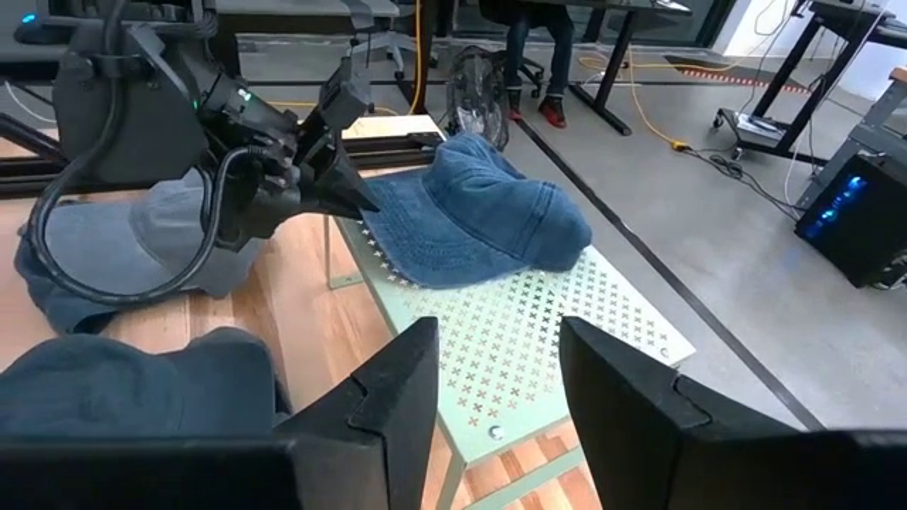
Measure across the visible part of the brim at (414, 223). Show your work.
Physical size ≈ 14.3 cm
Edge pixels: (368, 180), (478, 282)
Apparent size = √((478 − 368)² + (282 − 180)²) = 150 px
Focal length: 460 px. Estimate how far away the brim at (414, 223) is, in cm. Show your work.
Depth = focal length × physical size ÷ apparent size = 460 × 14.3 ÷ 150 = 43.9 cm
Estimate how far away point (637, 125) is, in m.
3.323
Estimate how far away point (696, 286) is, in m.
2.080
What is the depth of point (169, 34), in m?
0.275
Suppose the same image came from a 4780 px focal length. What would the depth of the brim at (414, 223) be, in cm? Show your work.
Depth = focal length × physical size ÷ apparent size = 4780 × 14.3 ÷ 150 = 455.7 cm
